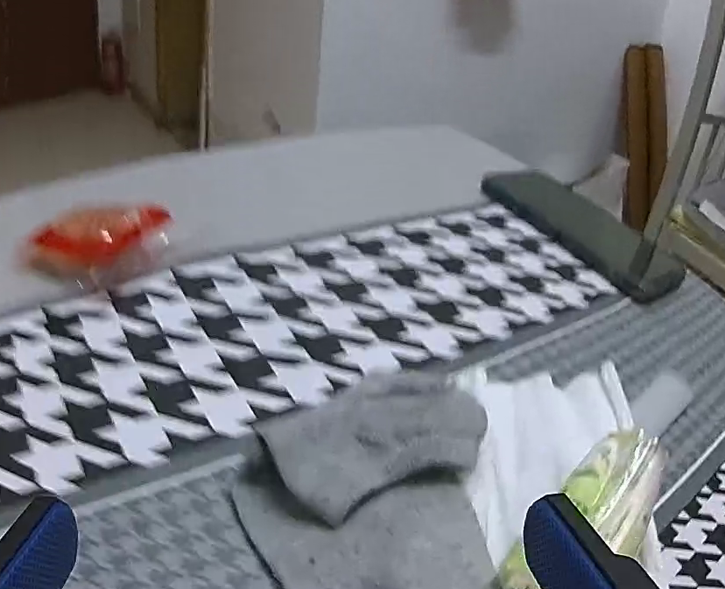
the red packet at (100, 244) z distance from camera: 0.257 m
lens-to-surface at (703, 588) distance: 0.160 m
far object the grey sock at (383, 521) vs the folded white cloth at (538, 423): The folded white cloth
camera depth of the green tissue pack at (601, 502): 0.150 m
more remote of the dark phone at (585, 248) and the surface at (443, 580): The dark phone at (585, 248)
